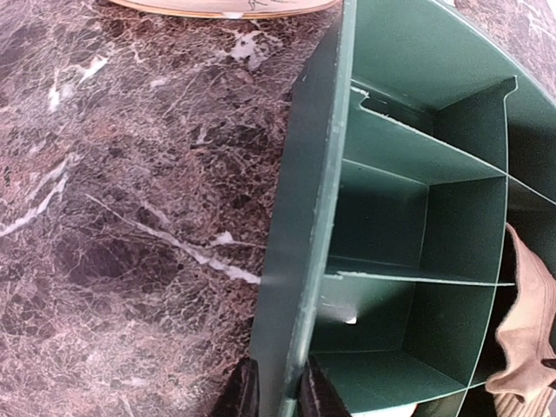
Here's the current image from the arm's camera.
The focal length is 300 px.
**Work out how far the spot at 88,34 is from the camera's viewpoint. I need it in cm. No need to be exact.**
13 centimeters, roughly.

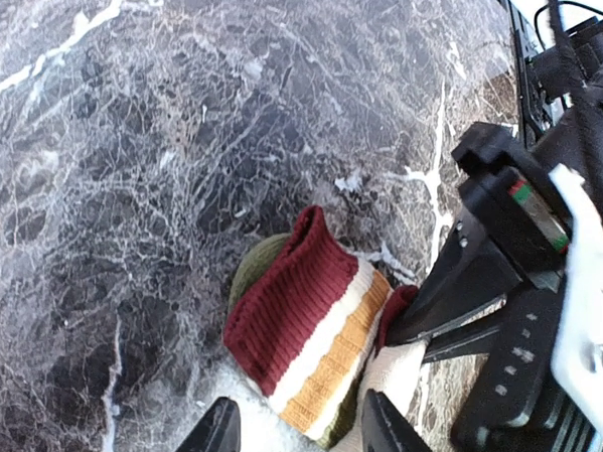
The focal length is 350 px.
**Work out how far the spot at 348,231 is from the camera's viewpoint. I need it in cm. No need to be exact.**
18 centimeters, roughly.

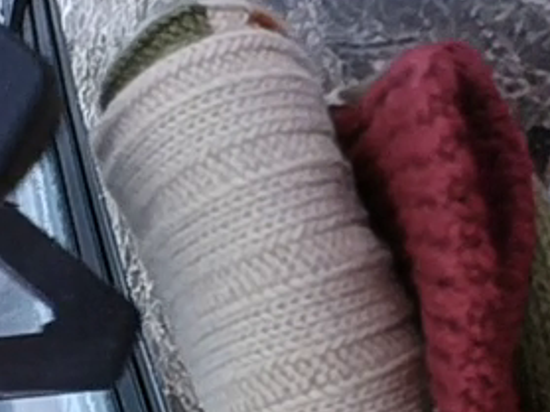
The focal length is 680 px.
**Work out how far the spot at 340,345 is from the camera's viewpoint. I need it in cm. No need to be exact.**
7 centimeters, roughly.

